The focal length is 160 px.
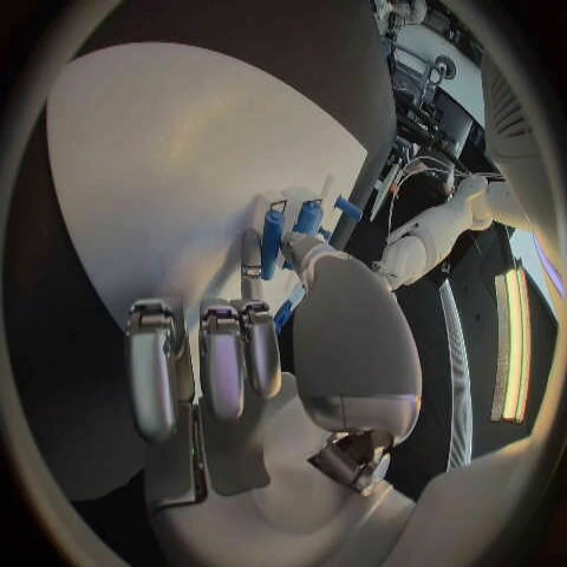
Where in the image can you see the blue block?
(274, 236)

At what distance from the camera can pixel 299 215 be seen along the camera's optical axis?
141 millimetres

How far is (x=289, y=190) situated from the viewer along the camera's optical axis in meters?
0.141

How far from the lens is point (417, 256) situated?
30.1 cm

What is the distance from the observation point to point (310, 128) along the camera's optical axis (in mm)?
112

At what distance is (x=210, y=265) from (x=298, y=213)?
0.275 ft

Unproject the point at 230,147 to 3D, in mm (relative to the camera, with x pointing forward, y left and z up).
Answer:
(76, 28, 62)

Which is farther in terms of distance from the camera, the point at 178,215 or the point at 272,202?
the point at 272,202

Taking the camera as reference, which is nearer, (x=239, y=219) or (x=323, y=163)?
(x=239, y=219)

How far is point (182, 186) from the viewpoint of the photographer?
67mm

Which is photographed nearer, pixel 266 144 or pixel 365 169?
pixel 266 144

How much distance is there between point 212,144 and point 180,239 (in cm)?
4.6

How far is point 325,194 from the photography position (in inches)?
7.94

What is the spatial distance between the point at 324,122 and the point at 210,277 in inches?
6.07

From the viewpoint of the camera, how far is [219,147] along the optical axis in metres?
0.071

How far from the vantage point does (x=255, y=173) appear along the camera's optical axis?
101 millimetres

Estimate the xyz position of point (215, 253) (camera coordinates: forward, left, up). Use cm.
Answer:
(11.2, 4.8, 1.7)

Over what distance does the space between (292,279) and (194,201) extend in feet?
0.770
